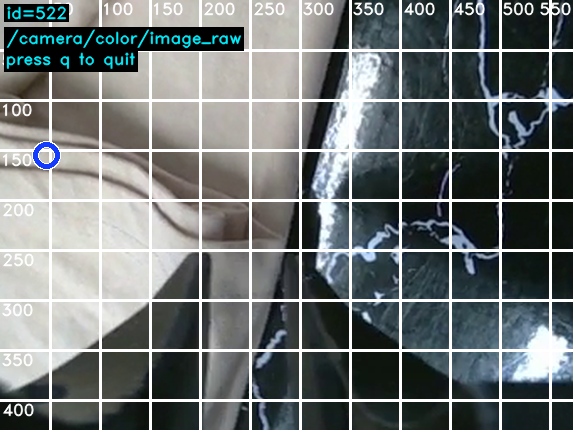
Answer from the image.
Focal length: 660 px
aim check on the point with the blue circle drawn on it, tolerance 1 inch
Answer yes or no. no
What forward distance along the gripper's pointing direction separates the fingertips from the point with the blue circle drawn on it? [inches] About 1.7 inches, forward only.
